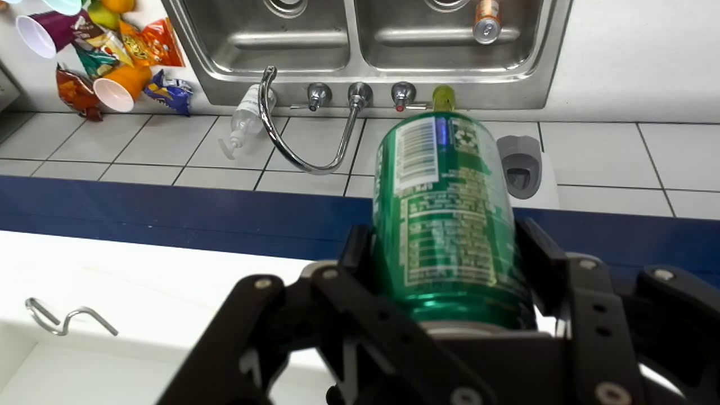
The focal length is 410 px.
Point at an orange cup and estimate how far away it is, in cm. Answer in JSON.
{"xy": [118, 88], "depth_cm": 96.8}
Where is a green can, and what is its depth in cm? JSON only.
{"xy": [446, 257], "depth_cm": 12.4}
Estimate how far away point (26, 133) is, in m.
1.148
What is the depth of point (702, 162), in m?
0.808
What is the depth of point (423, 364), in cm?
7.8
